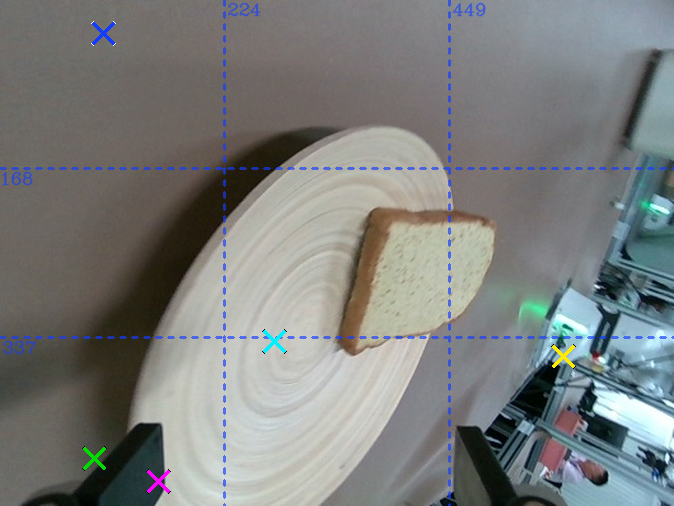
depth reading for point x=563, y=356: 129.5 centimeters
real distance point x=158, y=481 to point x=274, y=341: 17.3 centimeters
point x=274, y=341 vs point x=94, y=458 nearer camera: point x=94, y=458
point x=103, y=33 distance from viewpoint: 18.3 centimeters
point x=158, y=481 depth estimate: 14.8 centimeters
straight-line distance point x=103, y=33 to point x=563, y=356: 135.6 centimeters
